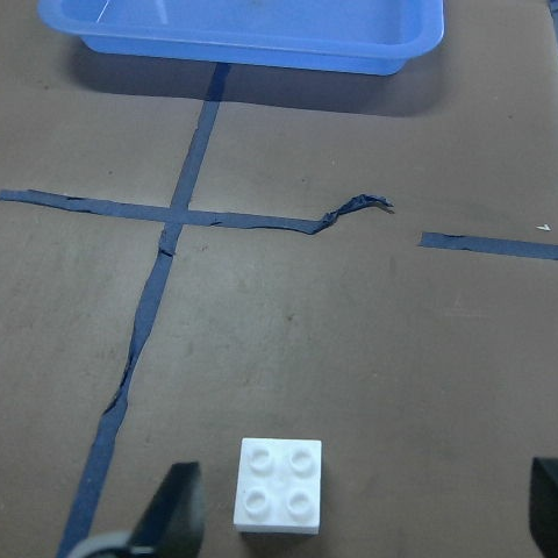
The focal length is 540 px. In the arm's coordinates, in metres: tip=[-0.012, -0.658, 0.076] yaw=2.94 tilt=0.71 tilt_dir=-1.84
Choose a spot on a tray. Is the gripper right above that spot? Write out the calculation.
Tray: at (219, 22)
Where the gripper would land: (345, 520)
Gap right in the picture: about -0.078 m
Gap up in the picture: about 0.334 m
Picture right, in the arm's axes = (cos(yaw), sin(yaw)) = (cos(2.94), sin(2.94)) = (-0.980, 0.200)
Picture up, in the arm's axes = (-sin(yaw), cos(yaw)) = (-0.200, -0.980)
Move = gap right * picture right + gap up * picture up = -0.078 * (-0.980, 0.200) + 0.334 * (-0.200, -0.980) = (0.010, -0.343) m
Goal = tip + move = (-0.012, -0.658) + (0.010, -0.343) = (-0.002, -1.001) m
Distance to move = sqrt(0.010^2 + (-0.343)^2) = 0.343 m
Lined up (within 0.02 m)? 0.343 >= 0.02, so no
